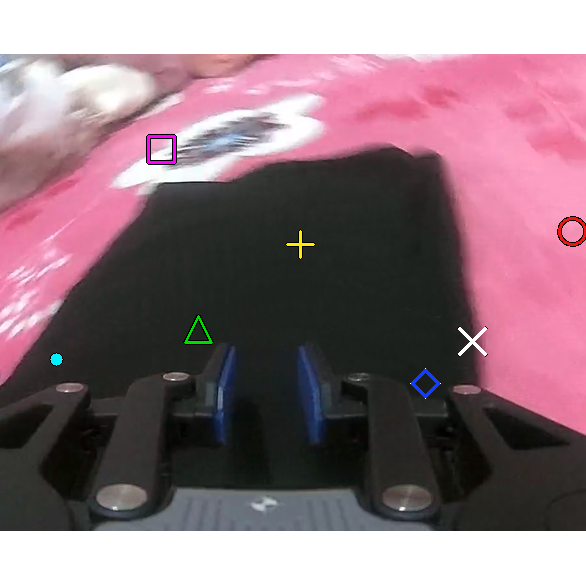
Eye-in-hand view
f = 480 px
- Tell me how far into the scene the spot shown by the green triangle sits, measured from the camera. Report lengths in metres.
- ~0.207m
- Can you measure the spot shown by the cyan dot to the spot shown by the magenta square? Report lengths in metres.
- ~0.436m
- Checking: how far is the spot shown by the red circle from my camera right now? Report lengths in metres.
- ~0.234m
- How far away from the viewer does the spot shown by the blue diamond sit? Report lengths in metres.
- ~0.163m
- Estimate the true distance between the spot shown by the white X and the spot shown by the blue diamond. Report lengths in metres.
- ~0.038m
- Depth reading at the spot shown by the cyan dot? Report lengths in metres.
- ~0.213m
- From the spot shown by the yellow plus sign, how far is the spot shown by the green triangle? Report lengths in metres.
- ~0.078m
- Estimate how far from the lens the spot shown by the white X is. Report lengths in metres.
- ~0.188m
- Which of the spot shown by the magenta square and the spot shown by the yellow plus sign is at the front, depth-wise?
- The spot shown by the yellow plus sign
